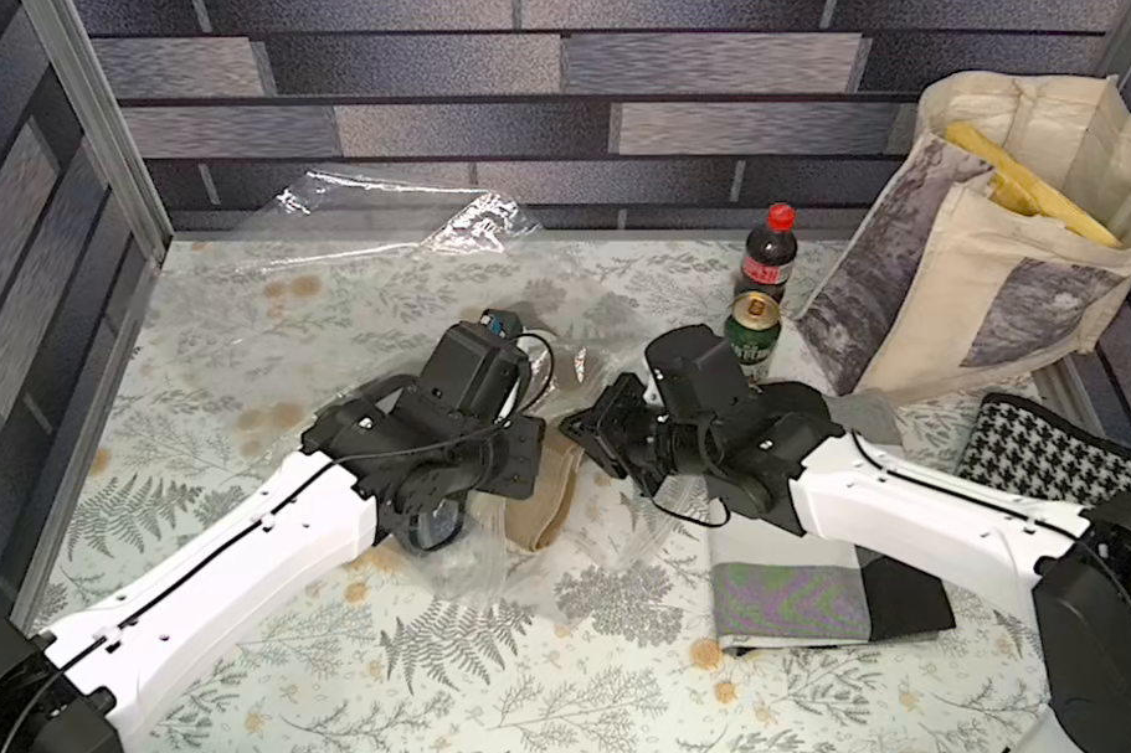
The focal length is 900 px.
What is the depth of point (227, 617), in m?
0.479
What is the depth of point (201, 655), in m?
0.472
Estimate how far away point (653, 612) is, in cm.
90.4
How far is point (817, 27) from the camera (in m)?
1.045
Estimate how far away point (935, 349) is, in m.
0.978
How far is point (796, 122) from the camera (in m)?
1.142
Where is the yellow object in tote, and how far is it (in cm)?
(1007, 182), 93.3 cm
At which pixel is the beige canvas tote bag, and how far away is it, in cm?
(1028, 204), 92.0 cm
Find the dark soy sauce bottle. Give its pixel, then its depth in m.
(769, 261), 1.077 m
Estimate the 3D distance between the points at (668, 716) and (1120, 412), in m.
0.657
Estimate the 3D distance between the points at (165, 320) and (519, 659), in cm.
62.3
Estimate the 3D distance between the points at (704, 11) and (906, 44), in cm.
25.0
